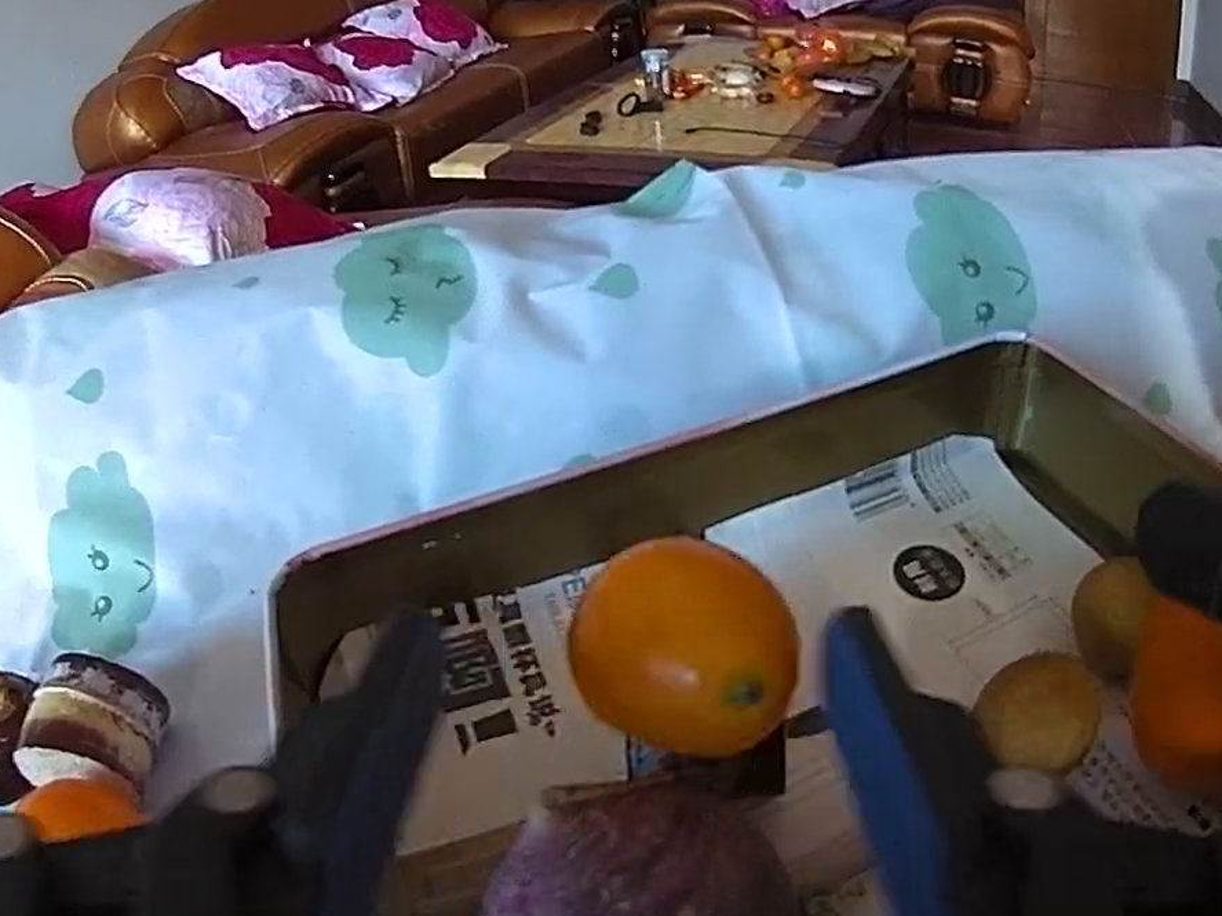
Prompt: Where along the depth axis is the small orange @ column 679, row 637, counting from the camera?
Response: 12.1 centimeters

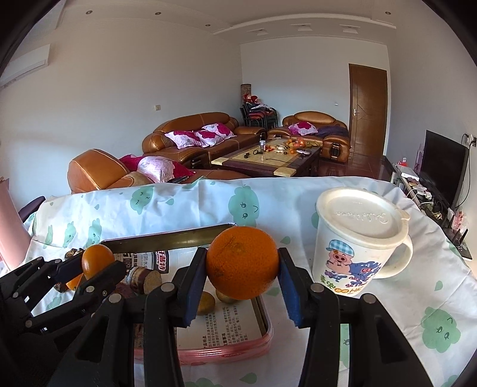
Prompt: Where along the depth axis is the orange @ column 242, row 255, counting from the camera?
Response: 9.9 centimeters

